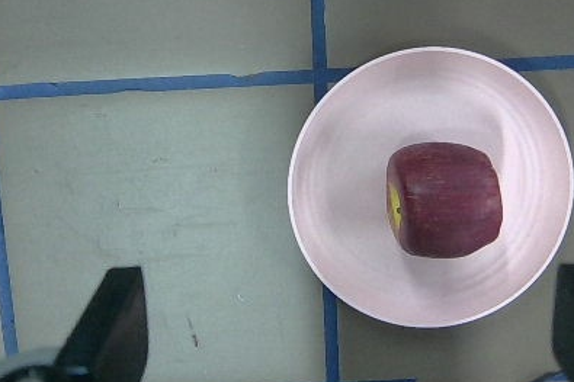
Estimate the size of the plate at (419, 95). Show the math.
Real span ≈ 19.6 cm
Edges: (288, 187), (573, 187)
Apparent span = 573 − 288 = 285 px
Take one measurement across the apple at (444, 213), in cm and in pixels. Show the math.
Real span ≈ 7.2 cm
Edges: (444, 143), (444, 257)
Apparent span = 257 − 143 = 114 px
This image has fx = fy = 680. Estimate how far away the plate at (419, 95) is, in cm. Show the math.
Depth = focal length × real span / apparent span = 680 × 19.6 / 285 = 46.8 cm
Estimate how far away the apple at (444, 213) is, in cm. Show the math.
Depth = focal length × real span / apparent span = 680 × 7.2 / 114 = 42.9 cm
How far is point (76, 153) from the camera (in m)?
0.485
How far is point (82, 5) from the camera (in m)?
0.471
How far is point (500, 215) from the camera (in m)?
0.422
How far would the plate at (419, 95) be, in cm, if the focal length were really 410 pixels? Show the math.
Depth = focal length × real span / apparent span = 410 × 19.6 / 285 = 28.2 cm
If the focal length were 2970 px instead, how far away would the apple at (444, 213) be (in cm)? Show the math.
Depth = focal length × real span / apparent span = 2970 × 7.2 / 114 = 187.6 cm
